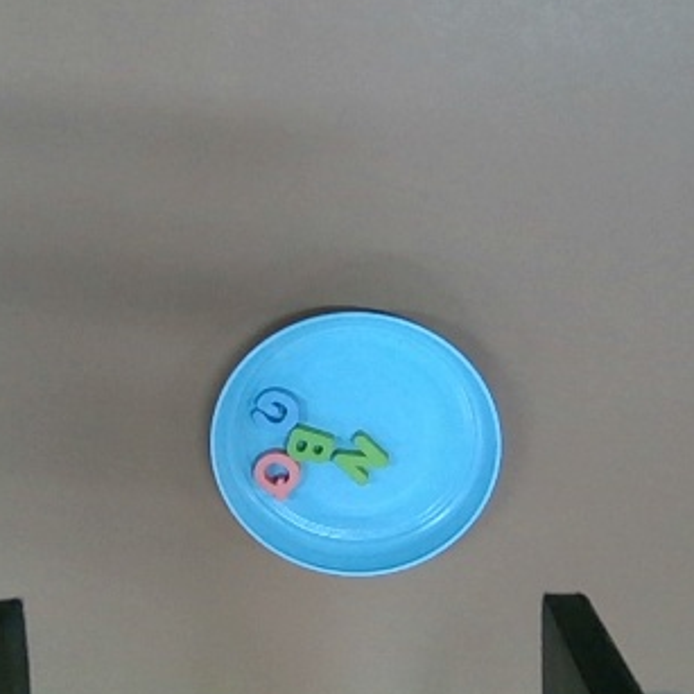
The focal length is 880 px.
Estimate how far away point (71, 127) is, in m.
0.563
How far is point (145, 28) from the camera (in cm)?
54.4
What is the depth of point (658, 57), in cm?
54.0
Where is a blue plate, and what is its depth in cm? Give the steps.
Location: (353, 426)
Opposite edges: (211, 444), (500, 444)
Apparent span = 500 - 211 = 289 px
Physical span: about 19.7 cm
Distance from the camera = focal length * physical span / apparent span = 880 * 19.7 / 289 = 60.0 cm
